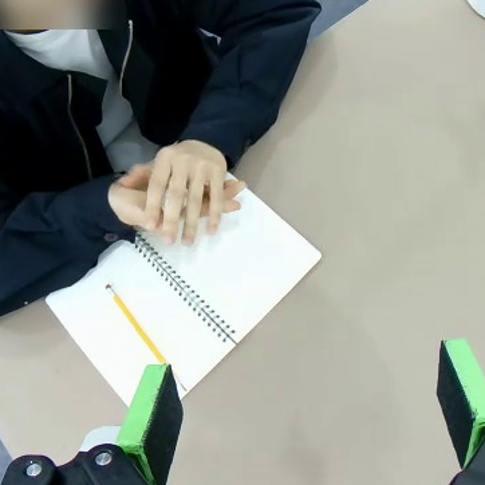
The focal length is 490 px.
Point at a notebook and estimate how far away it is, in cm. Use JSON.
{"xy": [185, 310], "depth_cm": 54.9}
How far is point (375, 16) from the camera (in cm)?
67.8
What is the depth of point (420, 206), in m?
0.567
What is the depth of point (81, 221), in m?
0.517
